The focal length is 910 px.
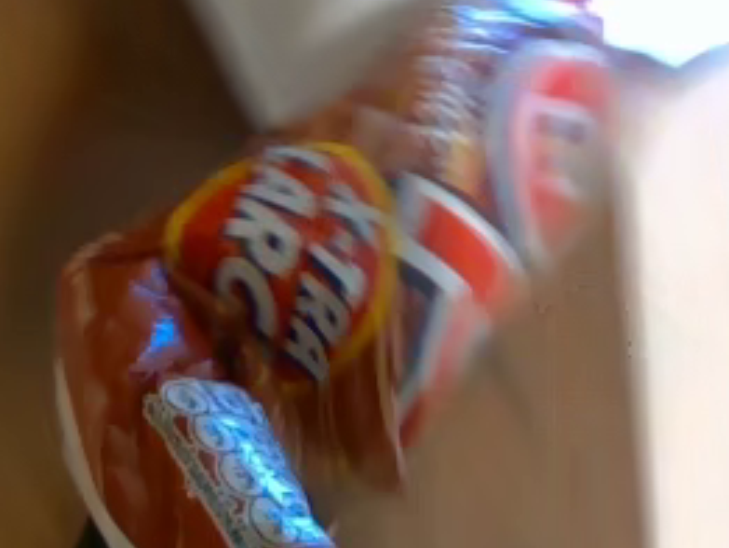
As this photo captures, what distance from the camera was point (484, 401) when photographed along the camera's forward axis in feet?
0.97

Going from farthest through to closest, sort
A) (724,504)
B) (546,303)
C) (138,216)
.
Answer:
(724,504) → (546,303) → (138,216)

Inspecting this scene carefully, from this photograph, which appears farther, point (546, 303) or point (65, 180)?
point (546, 303)

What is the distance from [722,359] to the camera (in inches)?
13.62

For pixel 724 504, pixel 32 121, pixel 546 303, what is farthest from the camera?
pixel 724 504

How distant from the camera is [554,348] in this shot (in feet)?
1.05

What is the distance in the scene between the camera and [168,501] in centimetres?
7.2

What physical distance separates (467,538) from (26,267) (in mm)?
195

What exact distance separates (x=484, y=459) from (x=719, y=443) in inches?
4.26

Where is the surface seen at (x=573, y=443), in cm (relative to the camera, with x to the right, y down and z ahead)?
(7.1, 5.9, 34.7)

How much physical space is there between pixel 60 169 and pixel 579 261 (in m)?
0.20

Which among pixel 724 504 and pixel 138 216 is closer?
pixel 138 216

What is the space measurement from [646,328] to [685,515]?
0.292ft

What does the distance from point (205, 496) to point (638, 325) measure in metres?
0.31

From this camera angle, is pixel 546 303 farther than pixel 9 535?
Yes

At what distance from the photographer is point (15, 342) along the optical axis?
0.17 metres

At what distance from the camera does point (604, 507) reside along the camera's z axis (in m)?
0.38

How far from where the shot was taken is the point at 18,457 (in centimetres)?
17.3

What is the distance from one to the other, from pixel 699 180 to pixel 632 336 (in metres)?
0.07

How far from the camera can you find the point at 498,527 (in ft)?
1.06

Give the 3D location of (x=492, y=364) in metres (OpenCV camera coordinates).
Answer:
(0.037, 0.028, 0.295)

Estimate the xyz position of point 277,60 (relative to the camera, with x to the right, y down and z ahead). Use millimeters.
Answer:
(-17, -41, 173)

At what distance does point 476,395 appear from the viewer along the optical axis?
0.29 m
